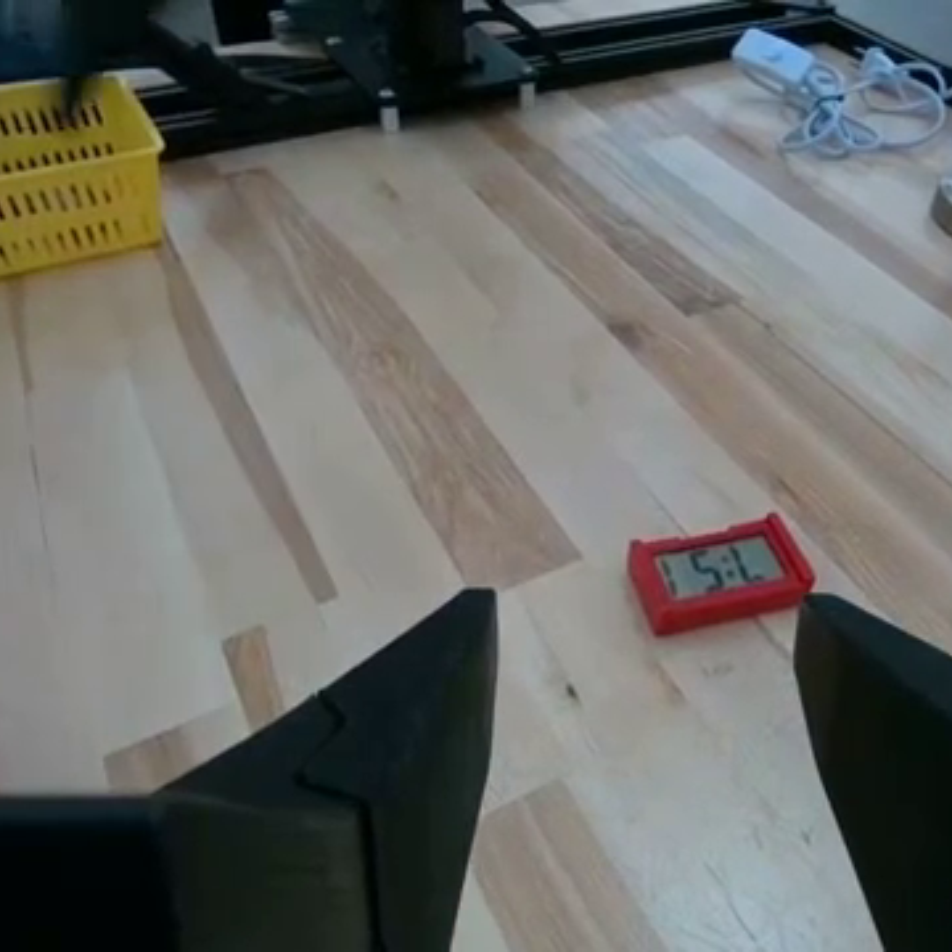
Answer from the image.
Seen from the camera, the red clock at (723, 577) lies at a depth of 31.4 centimetres.
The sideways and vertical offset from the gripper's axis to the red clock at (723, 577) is 4.5 centimetres right and 8.8 centimetres down.
